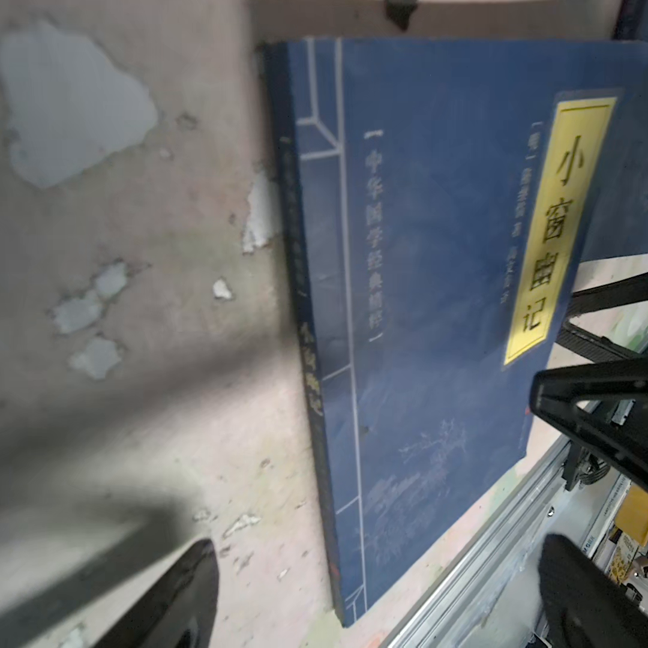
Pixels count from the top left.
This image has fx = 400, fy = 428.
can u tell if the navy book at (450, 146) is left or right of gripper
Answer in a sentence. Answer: Relative to my fingers, the navy book at (450, 146) is on my right.
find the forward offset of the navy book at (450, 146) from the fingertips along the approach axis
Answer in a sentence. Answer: The navy book at (450, 146) lies ahead of the gripper tips, along the gripper axis, by 1.6 in.
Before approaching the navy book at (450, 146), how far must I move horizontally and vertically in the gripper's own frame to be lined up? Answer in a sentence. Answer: The sideways and vertical offset from the gripper's axis to the navy book at (450, 146) is 0.7 in right and 3.1 in up.
